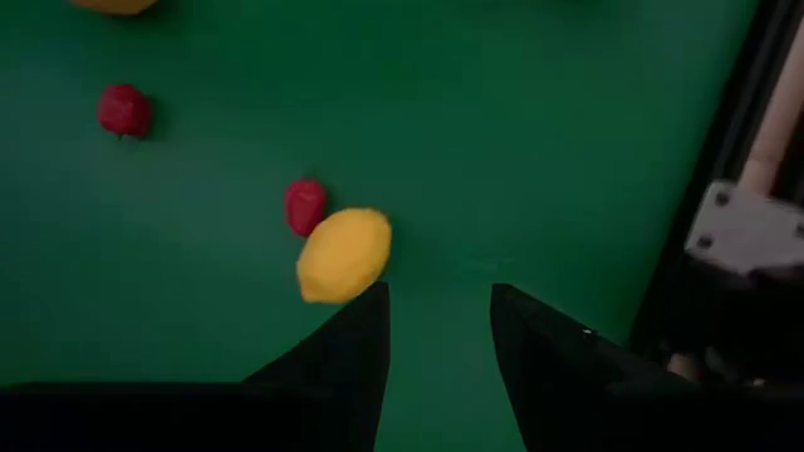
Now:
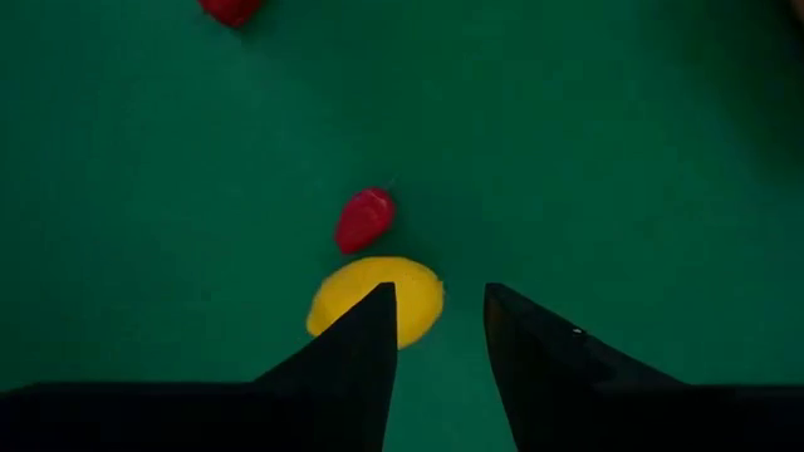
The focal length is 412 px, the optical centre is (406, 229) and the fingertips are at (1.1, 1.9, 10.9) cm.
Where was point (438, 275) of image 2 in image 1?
[379, 211]
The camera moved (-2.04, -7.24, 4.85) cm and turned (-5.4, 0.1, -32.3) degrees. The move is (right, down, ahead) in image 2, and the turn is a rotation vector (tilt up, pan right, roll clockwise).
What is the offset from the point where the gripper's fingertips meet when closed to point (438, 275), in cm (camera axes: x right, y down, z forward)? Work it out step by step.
Match in image 1: (379, 211)
Lens distortion: small
Without the rotation = (379, 211) rotated by (5.4, -0.1, 32.3) degrees = (403, 162)
Disparity in y = 162 − 275 = -113 px
Pixels from centre = 162 − 229 = -67 px
Depth = (focal length × move down − pixels from centre × move ahead) ÷ disparity = (412 × (-7.24) − (-67) × 4.85) ÷ (-113) = (-2982.88 − (-324.95)) ÷ (-113) = -2657.93 ÷ (-113) = 23.5 cm
Right of the camera = (x − centre x) × depth ÷ focal length = (438 − 406) × 23.5 ÷ 412 = 1.8 cm
Down from the camera = (y − centre y) × depth ÷ focal length = (275 − 229) × 23.5 ÷ 412 = 2.6 cm
Offset = (right, down, depth) − fingertips = (1.8, 2.6, 23.5) − (1.1, 1.9, 10.9) = (0.7, 0.7, 12.6) cm
Between the fingers? no
